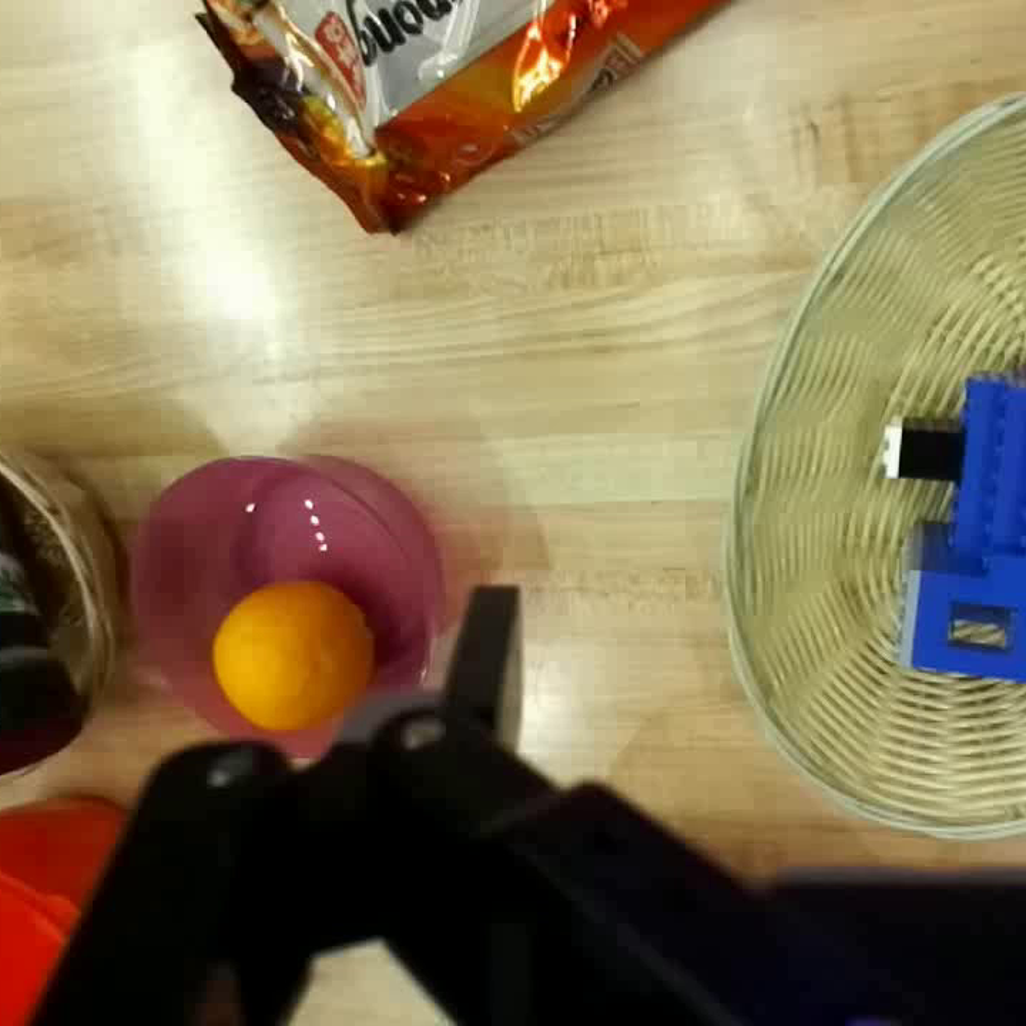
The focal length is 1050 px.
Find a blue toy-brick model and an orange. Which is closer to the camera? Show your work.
Blue toy-brick model: pixel (1006, 567), depth ≈ 29.6 cm
Orange: pixel (291, 646), depth ≈ 36.2 cm
Compare the depths: 29.6 < 36.2
Closer to the camera: blue toy-brick model
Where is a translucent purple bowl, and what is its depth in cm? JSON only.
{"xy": [258, 522], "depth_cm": 42.3}
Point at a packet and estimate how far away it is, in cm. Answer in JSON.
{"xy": [405, 90], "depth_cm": 31.4}
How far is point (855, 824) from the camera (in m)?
0.406
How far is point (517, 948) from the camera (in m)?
0.095
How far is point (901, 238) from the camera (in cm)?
29.9
